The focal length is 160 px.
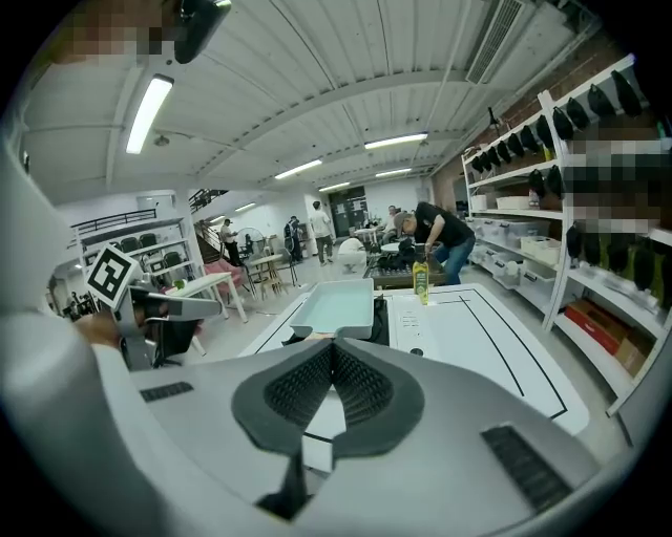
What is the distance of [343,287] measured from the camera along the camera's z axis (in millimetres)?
456

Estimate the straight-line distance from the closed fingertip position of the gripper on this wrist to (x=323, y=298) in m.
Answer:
0.357

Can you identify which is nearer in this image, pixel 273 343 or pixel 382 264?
pixel 273 343

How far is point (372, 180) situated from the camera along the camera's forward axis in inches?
191.31

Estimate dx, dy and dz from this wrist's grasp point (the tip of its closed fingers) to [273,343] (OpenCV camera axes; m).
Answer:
(-0.188, 0.197, 0.342)

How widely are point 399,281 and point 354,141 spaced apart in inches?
140.94

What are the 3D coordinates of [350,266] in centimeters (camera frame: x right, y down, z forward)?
(31.4, 6.1, 339.4)

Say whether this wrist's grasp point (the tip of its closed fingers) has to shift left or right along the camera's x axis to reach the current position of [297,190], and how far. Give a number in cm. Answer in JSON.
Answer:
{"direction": "left", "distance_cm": 126.7}

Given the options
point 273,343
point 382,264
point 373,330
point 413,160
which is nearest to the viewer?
point 373,330

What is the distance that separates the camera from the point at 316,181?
5133 mm

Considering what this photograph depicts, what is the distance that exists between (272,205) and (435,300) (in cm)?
577.4

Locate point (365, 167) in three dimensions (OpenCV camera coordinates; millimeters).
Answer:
(1014, -3244, 4776)

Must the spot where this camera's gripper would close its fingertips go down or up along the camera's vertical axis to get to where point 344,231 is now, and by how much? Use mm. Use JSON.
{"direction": "up", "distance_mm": 1184}

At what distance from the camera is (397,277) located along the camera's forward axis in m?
1.129

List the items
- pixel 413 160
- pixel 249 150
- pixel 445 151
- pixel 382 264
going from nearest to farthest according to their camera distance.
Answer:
pixel 382 264 < pixel 249 150 < pixel 445 151 < pixel 413 160

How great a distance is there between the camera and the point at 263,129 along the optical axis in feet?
6.349

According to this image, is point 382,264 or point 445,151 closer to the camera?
point 382,264

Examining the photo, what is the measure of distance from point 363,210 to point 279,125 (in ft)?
12.223

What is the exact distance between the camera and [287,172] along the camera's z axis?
338.2cm

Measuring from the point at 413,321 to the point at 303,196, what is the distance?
17.576 ft

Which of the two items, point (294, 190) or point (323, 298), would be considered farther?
point (294, 190)

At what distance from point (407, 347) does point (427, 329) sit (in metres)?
0.066

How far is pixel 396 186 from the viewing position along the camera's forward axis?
15.662 feet

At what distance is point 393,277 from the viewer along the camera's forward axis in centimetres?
114.4

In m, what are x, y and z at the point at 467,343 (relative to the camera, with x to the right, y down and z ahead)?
(0.322, 0.194, 0.296)

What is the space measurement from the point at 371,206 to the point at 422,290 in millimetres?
5066

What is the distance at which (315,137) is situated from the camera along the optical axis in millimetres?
2765
